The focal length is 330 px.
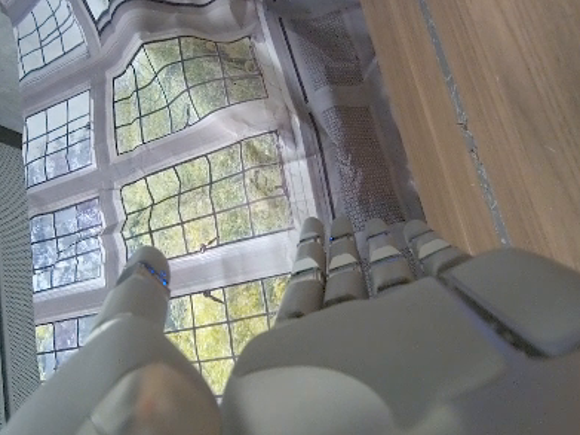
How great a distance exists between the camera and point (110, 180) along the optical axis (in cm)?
67.5

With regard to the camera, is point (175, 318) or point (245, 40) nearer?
point (175, 318)

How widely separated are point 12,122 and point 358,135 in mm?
1672

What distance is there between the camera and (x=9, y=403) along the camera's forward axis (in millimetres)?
1202

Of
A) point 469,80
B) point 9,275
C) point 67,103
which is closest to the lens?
point 469,80

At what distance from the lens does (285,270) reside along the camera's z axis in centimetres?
54.3

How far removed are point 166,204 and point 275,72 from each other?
0.304 metres

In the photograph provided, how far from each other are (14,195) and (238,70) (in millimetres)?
1423

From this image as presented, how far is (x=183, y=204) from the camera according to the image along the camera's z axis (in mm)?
605

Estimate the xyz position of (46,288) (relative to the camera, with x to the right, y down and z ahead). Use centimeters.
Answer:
(-51.4, 13.9, 68.8)

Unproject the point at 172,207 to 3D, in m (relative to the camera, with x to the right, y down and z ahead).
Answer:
(-0.218, -0.017, 0.612)

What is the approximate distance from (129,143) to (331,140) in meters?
0.407

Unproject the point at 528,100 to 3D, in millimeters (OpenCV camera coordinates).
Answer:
(152, -69, 214)

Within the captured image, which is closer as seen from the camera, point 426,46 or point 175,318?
point 426,46

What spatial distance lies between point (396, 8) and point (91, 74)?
0.654m

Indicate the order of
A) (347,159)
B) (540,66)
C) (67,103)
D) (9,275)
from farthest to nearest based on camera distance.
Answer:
(9,275), (67,103), (347,159), (540,66)

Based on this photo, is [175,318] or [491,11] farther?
[175,318]

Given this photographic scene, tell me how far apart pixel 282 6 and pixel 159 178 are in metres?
0.400

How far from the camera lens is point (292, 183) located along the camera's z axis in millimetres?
553

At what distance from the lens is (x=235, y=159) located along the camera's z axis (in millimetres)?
579

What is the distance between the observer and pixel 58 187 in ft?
2.356

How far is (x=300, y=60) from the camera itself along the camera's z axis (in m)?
0.616

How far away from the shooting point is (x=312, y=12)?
0.662 metres
